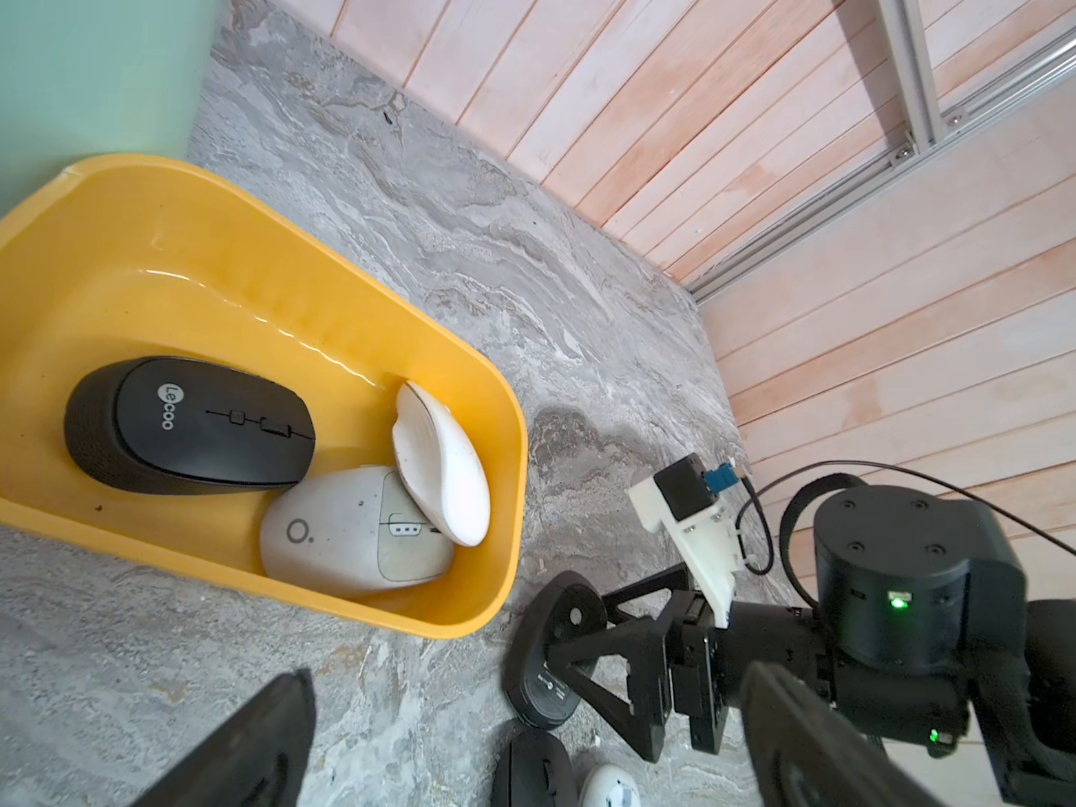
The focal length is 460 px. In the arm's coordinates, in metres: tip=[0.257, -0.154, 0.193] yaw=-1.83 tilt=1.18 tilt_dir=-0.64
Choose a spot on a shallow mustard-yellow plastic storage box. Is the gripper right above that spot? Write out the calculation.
Shallow mustard-yellow plastic storage box: at (138, 262)
Going straight down, the gripper lands at: (261, 711)
Offset right in the picture ≈ -0.115 m
Offset up in the picture ≈ 0.183 m
Picture right, in the arm's axes = (cos(yaw), sin(yaw)) = (cos(-1.83), sin(-1.83)) = (-0.256, -0.967)
Picture up, in the arm's axes = (-sin(yaw), cos(yaw)) = (0.967, -0.256)
Move = offset right × picture right + offset up × picture up = -0.115 × (-0.256, -0.967) + 0.183 × (0.967, -0.256) = (0.206, 0.064) m
Target = tip + move = (0.257, -0.154) + (0.206, 0.064) = (0.463, -0.090) m
Distance to move = √(0.206² + 0.064²) = 0.216 m
Lined up (within 0.02 m)? 0.216 ≥ 0.02, so no
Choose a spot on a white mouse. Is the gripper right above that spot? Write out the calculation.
White mouse: at (349, 540)
Going straight down, the gripper lands at: (261, 711)
Offset right in the picture ≈ 0.010 m
Offset up in the picture ≈ 0.068 m
Picture right, in the arm's axes = (cos(yaw), sin(yaw)) = (cos(-1.83), sin(-1.83)) = (-0.256, -0.967)
Picture up, in the arm's axes = (-sin(yaw), cos(yaw)) = (0.967, -0.256)
Move = offset right × picture right + offset up × picture up = 0.010 × (-0.256, -0.967) + 0.068 × (0.967, -0.256) = (0.063, -0.027) m
Target = tip + move = (0.257, -0.154) + (0.063, -0.027) = (0.320, -0.181) m
Distance to move = √(0.063² + (-0.027)²) = 0.069 m
Lined up (within 0.02 m)? 0.069 ≥ 0.02, so no
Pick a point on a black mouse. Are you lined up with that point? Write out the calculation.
Black mouse: at (170, 423)
Going straight down, the gripper lands at: (261, 711)
Offset right in the picture ≈ -0.074 m
Offset up in the picture ≈ 0.097 m
Picture right, in the arm's axes = (cos(yaw), sin(yaw)) = (cos(-1.83), sin(-1.83)) = (-0.256, -0.967)
Picture up, in the arm's axes = (-sin(yaw), cos(yaw)) = (0.967, -0.256)
Move = offset right × picture right + offset up × picture up = -0.074 × (-0.256, -0.967) + 0.097 × (0.967, -0.256) = (0.113, 0.047) m
Target = tip + move = (0.257, -0.154) + (0.113, 0.047) = (0.370, -0.107) m
Distance to move = √(0.113² + 0.047²) = 0.122 m
Lined up (within 0.02 m)? 0.122 ≥ 0.02, so no
